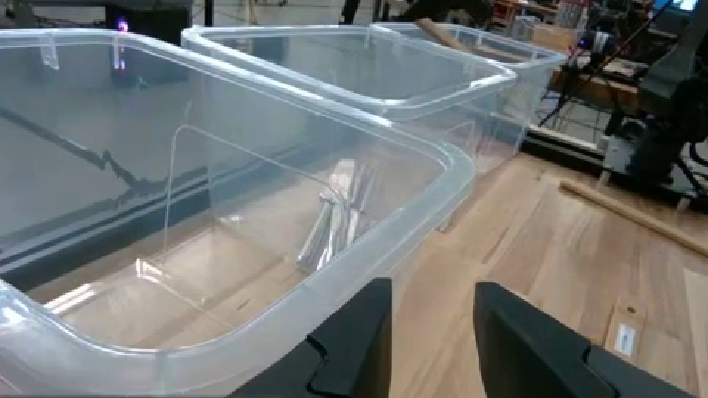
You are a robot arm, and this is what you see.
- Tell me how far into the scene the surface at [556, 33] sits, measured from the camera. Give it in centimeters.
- 222.5 cm
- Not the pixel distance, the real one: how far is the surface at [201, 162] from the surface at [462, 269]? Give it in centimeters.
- 23.2 cm
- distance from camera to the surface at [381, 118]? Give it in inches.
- 10.4 in
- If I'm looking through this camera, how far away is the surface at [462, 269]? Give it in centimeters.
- 40.8 cm
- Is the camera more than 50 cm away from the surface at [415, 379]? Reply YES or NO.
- NO
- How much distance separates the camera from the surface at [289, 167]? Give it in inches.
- 12.2 in
